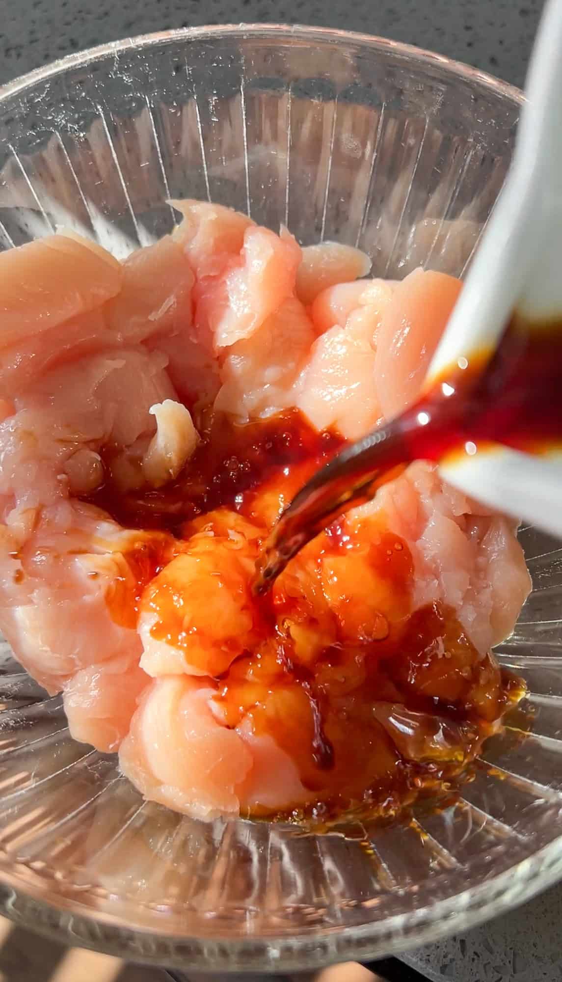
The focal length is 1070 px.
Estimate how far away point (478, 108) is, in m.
0.333
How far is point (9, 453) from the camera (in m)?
0.284
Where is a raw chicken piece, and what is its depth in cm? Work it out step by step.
Position in the image: (454, 551)
Endpoints: (391, 482), (515, 619)
Apparent size = √((515 - 391)² + (619 - 482)²) = 185 px
Real size ≈ 5.0 cm
Depth = focal length × real size / apparent size = 1070 × 5.0 / 185 = 28.9 cm
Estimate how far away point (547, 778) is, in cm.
26.9
